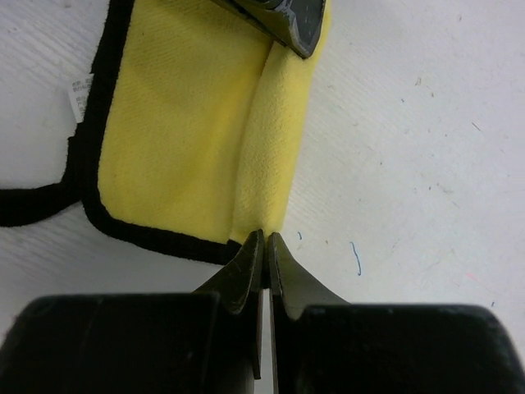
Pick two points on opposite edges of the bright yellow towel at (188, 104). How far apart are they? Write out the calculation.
True span ≈ 9.8 cm
Endpoints: (115, 88), (301, 131)
Apparent span = √((301 − 115)² + (131 − 88)²) = 191 px
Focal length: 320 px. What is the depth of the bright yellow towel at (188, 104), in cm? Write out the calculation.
Distance = focal length × true span ÷ apparent span = 320 × 9.8 ÷ 191 = 16.4 cm
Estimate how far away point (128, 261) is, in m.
0.17
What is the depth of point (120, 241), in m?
0.17
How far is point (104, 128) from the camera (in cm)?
16.2
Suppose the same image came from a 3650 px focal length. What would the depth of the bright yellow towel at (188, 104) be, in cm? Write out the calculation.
Distance = focal length × true span ÷ apparent span = 3650 × 9.8 ÷ 191 = 187.3 cm
